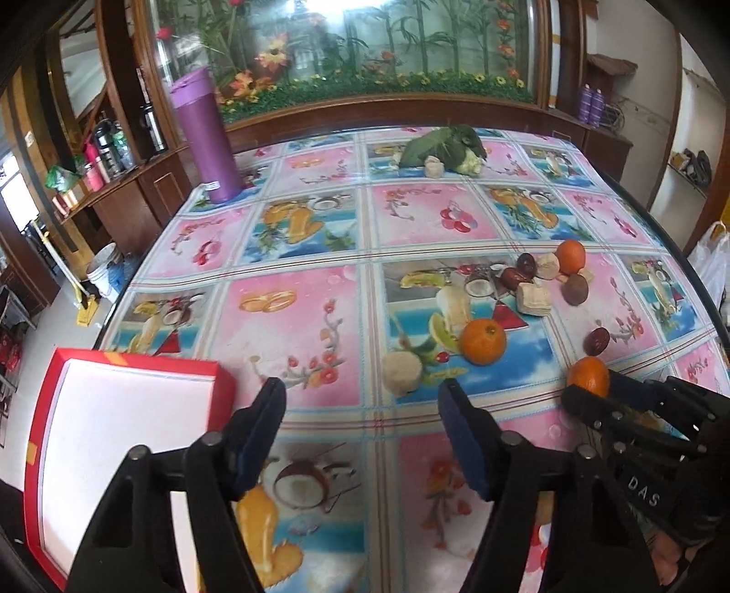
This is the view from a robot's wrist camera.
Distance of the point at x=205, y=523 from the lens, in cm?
4.1

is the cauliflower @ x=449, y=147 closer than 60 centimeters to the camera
Yes

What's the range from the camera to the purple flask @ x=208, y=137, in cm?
29.8

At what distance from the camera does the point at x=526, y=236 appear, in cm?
25.5

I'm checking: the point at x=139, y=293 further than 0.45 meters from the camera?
No

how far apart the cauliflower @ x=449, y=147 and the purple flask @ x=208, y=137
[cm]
33.8

